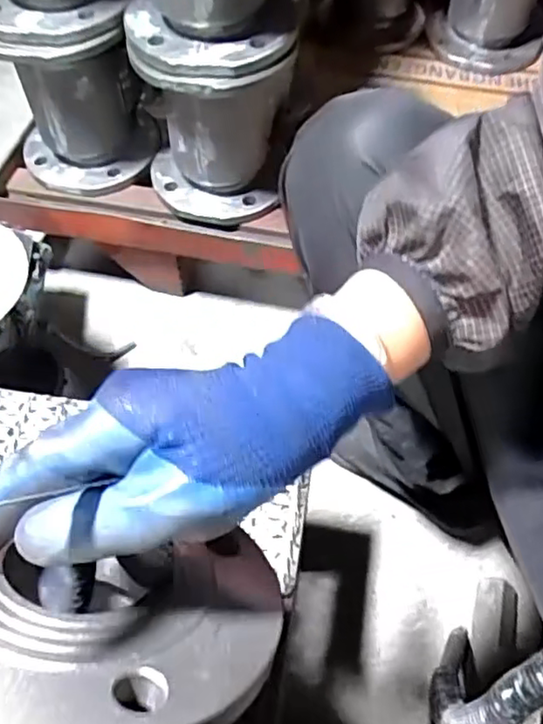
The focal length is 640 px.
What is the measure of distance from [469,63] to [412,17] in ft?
0.453

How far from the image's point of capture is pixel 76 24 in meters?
0.652

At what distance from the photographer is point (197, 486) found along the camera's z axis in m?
0.229

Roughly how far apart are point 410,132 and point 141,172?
1.824ft

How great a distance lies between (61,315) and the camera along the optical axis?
0.896 meters

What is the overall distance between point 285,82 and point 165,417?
0.610 metres

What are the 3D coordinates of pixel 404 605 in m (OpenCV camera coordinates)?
(0.136, 0.248, 0.670)

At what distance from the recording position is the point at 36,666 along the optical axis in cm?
23.0

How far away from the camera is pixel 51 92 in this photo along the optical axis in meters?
0.714

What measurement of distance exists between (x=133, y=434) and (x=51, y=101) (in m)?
0.630

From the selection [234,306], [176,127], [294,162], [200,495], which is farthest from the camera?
[234,306]

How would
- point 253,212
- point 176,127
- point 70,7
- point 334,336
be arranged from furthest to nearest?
point 253,212, point 176,127, point 70,7, point 334,336

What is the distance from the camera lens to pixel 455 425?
0.402 metres

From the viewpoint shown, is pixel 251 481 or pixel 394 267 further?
pixel 394 267

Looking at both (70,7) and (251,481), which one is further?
(70,7)

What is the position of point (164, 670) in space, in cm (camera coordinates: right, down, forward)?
(-4.0, 11.4, 24.3)

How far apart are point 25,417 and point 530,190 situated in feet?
1.478

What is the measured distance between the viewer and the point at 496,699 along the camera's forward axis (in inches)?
14.23

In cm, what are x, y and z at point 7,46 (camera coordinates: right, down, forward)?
(-27.5, -32.8, 65.0)

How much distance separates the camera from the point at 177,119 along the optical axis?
27.17 inches

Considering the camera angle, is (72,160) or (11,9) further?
(72,160)

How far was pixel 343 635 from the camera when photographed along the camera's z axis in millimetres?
656

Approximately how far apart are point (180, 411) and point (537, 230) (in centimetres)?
16.6
